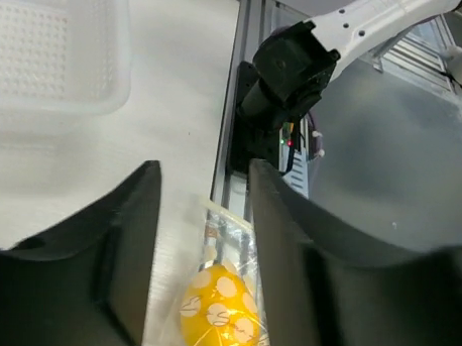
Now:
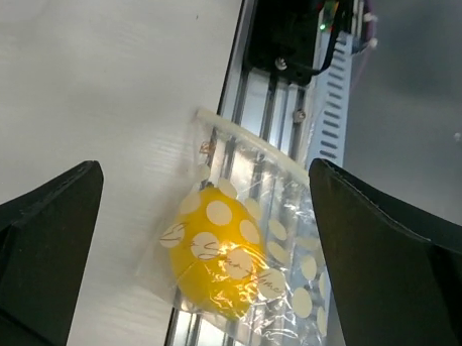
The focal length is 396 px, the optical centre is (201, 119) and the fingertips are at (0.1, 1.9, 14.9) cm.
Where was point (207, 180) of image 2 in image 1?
[214, 259]
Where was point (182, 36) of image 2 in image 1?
[178, 146]
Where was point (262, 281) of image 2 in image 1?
[261, 344]
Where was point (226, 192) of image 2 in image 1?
[229, 269]
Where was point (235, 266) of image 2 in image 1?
[241, 332]
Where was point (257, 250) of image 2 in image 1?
[256, 318]
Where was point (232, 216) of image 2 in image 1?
[236, 289]
